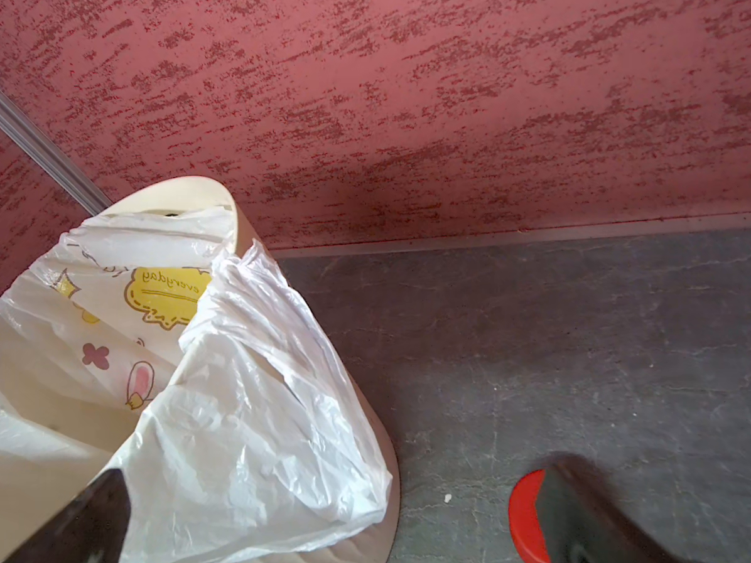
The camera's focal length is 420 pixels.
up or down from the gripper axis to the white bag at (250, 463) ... down
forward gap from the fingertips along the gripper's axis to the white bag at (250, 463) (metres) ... 0.073
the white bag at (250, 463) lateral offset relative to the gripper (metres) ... 0.038 to the left
